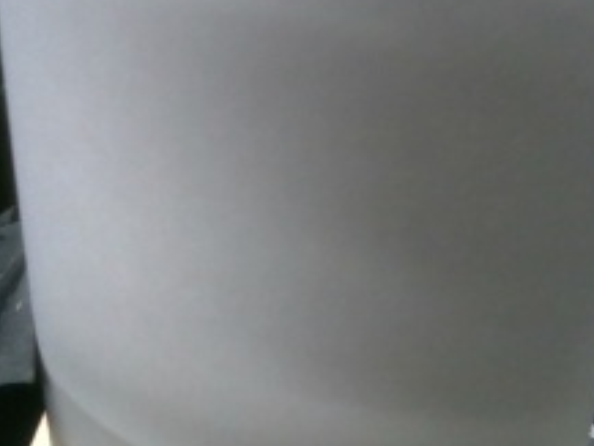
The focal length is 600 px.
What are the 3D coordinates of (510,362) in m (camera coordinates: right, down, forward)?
(0.019, 0.013, 0.056)

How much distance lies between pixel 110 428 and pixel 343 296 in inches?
1.22

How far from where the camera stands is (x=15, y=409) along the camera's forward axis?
0.07 metres

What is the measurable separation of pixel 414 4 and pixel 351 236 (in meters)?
0.02

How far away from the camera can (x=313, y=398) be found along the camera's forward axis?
0.176 ft

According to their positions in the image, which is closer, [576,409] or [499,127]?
[499,127]

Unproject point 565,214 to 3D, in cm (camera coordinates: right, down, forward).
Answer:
(2.2, -0.1, 5.0)

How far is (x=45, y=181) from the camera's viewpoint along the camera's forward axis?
2.15 inches

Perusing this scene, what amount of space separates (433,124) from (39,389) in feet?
0.18

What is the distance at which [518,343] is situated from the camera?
5.5 cm

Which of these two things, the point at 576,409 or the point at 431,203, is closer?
the point at 431,203

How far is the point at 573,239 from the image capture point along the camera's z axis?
5.2 centimetres

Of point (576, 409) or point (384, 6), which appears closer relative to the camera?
point (384, 6)

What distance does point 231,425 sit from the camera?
5.6 centimetres

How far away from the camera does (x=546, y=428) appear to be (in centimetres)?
6.4

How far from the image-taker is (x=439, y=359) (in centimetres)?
5.3

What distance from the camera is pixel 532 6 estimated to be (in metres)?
0.04

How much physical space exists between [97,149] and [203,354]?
0.067ft

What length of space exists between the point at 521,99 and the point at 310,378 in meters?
0.03

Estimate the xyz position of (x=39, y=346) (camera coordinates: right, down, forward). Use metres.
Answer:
(-0.031, 0.015, 0.069)
